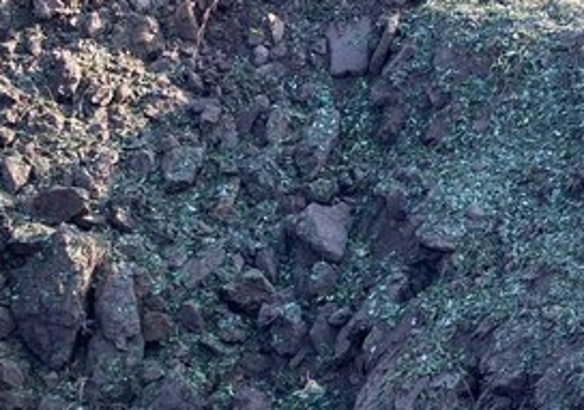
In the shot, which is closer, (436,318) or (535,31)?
(436,318)

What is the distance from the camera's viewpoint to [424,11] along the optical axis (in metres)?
7.94

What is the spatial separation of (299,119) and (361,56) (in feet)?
1.63

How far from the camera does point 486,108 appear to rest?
24.2 feet

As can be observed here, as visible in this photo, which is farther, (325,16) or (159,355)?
(325,16)

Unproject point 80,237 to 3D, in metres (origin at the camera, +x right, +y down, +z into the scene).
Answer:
(-0.88, 0.13, 6.89)

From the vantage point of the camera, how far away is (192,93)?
25.4ft

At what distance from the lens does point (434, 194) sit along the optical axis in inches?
277

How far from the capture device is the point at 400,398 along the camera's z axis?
236 inches

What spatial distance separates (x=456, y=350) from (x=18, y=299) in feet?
6.07

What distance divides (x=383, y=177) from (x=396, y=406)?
5.44ft

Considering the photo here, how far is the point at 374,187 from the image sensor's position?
737cm

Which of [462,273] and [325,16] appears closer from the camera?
[462,273]

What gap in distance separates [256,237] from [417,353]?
1355 millimetres

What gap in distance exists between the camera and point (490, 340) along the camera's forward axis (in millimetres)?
6002

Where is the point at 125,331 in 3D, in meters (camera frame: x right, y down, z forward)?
(-0.67, 0.51, 6.70)

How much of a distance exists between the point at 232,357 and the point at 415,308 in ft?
2.73

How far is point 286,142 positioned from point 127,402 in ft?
5.39

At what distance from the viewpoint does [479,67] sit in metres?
7.55

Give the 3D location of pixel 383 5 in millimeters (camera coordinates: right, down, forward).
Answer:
(452, -992, 8104)

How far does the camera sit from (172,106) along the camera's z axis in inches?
301
